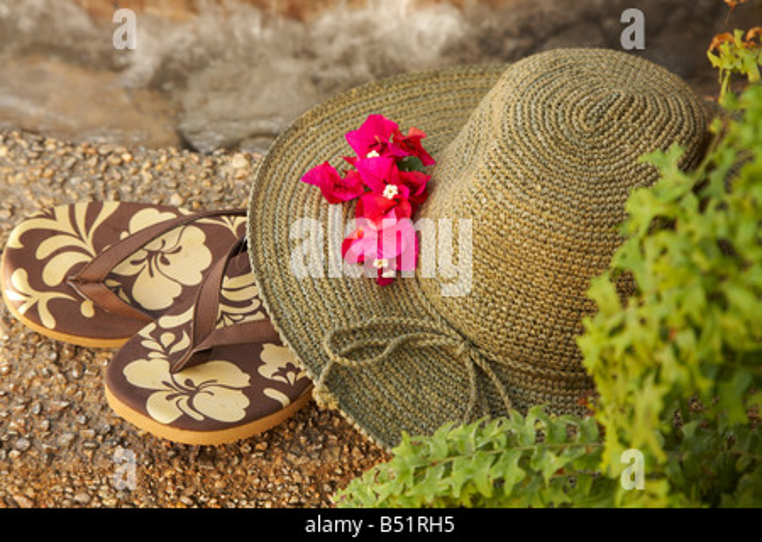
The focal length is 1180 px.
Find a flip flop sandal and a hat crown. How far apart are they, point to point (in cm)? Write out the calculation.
Flip flop sandal: at (209, 365), depth ≈ 72.9 cm
Hat crown: at (549, 192), depth ≈ 63.8 cm
Offset in the image plane ≈ 22.2 cm
Depth offset = 72.9 - 63.8 = 9.1 cm
Straight-line distance = sqrt(offset in the image plane^2 + depth offset^2) = sqrt(22.2^2 + 9.1^2) = 24.0 cm
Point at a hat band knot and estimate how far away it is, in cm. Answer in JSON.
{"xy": [408, 341], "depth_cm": 68.8}
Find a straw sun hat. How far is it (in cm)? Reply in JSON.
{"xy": [490, 219], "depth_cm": 65.3}
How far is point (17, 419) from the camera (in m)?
0.75
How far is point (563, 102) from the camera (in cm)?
65.8
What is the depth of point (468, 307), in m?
0.68
